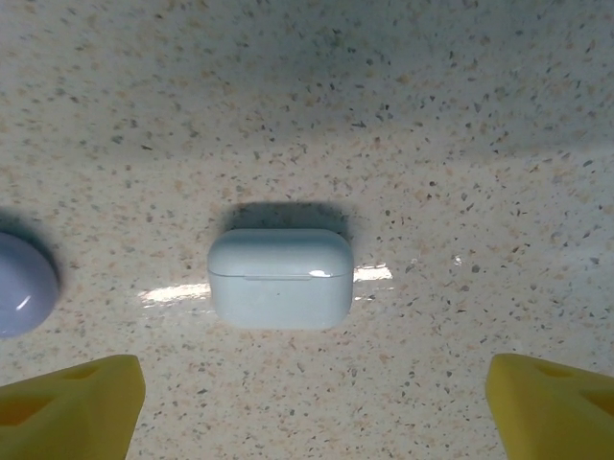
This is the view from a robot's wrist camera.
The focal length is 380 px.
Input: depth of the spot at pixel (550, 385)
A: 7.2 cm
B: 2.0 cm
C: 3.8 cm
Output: A
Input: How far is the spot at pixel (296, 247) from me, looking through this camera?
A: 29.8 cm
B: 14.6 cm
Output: B
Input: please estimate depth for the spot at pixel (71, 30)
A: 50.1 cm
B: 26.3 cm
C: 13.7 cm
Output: C
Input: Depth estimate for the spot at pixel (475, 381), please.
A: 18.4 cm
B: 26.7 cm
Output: A
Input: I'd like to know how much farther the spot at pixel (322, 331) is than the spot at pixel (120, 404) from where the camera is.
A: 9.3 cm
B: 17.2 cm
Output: A
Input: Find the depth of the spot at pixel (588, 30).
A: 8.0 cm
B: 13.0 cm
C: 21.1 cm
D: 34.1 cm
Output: B
